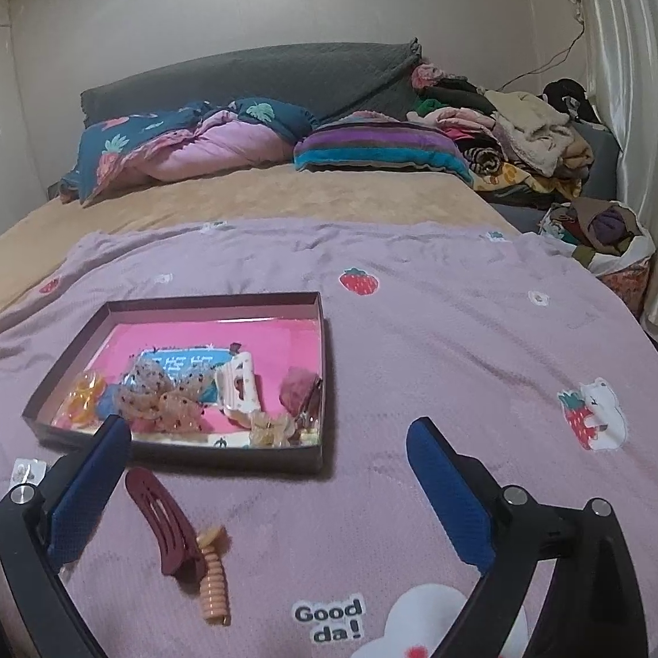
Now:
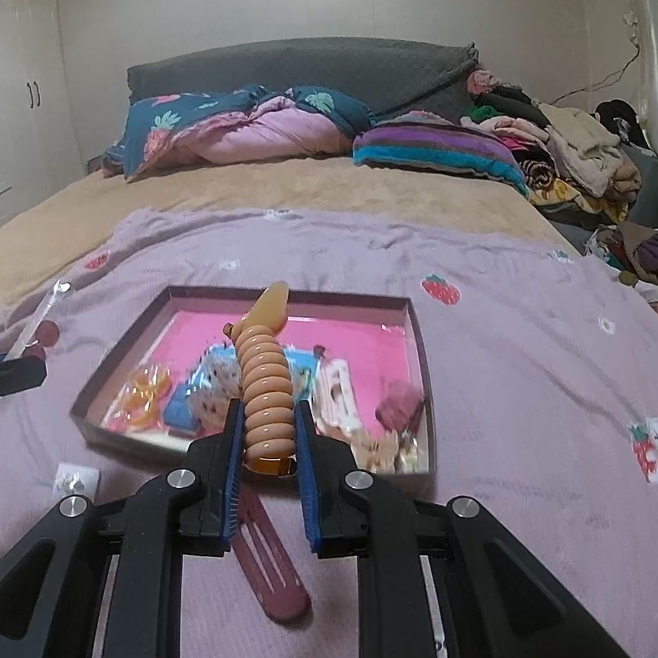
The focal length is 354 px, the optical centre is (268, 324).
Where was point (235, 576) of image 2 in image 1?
[153, 544]
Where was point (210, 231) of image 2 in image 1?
[150, 248]
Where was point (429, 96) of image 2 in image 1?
[374, 95]
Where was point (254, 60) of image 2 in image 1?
[201, 76]
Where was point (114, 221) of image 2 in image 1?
[68, 246]
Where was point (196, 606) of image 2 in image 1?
[122, 571]
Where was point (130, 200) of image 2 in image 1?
[84, 224]
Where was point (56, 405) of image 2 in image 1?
[13, 413]
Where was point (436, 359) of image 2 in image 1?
[344, 346]
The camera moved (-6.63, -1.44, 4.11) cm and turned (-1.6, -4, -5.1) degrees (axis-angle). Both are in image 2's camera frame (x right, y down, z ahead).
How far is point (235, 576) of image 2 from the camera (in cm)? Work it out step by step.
Match in image 1: (153, 544)
Lens distortion: too large to triangulate
Depth ≈ 19.6 cm
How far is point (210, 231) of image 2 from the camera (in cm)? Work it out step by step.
Match in image 1: (150, 248)
Lens distortion: too large to triangulate
Depth ≈ 65.0 cm
